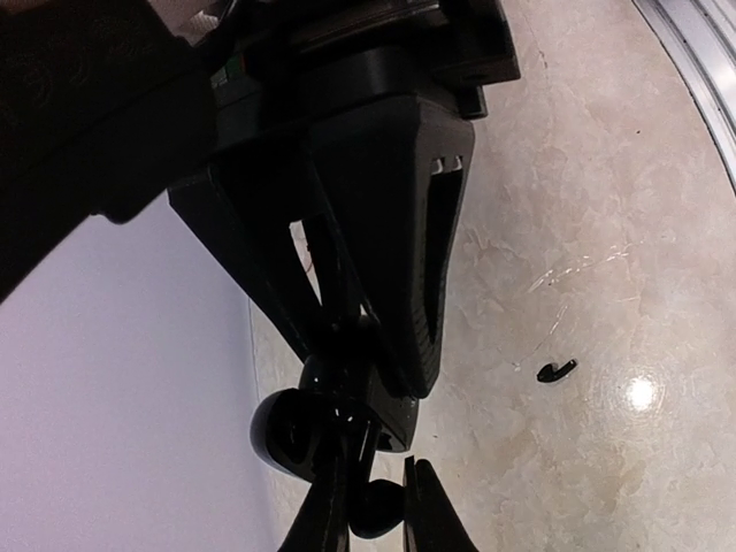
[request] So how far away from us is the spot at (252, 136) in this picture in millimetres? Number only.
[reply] 73
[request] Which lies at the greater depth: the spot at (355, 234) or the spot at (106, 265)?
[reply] spot at (106, 265)
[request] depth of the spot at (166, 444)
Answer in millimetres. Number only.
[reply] 586
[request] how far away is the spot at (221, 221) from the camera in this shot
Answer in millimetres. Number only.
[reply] 89
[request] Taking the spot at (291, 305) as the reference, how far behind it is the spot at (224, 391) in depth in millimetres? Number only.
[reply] 579
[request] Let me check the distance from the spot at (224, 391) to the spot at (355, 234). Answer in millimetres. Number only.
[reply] 688
